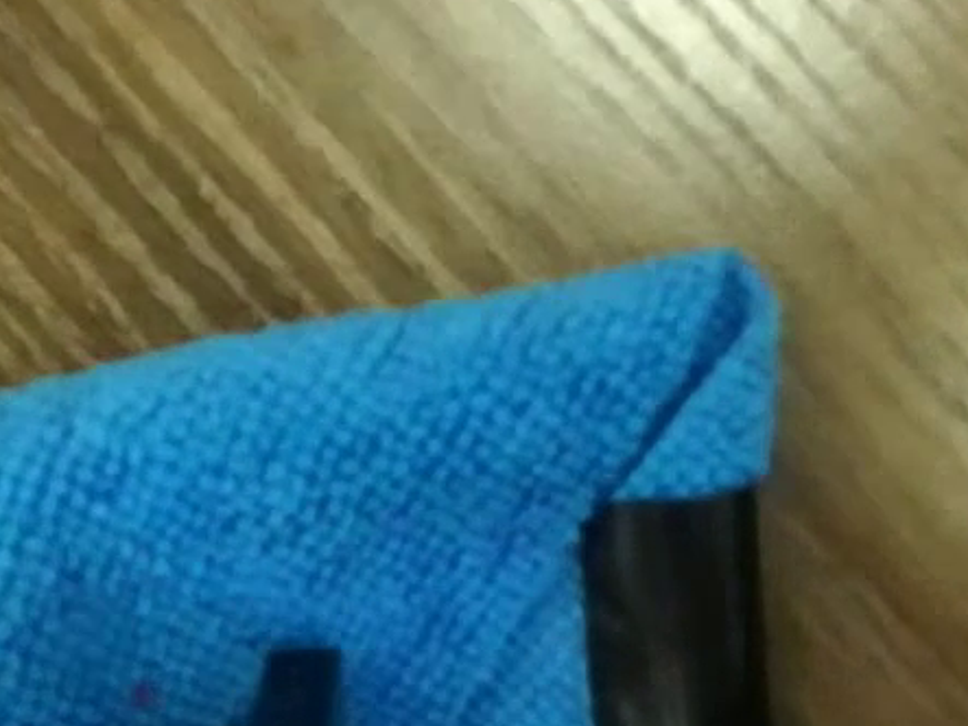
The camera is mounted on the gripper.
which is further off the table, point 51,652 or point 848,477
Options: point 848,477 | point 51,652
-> point 51,652
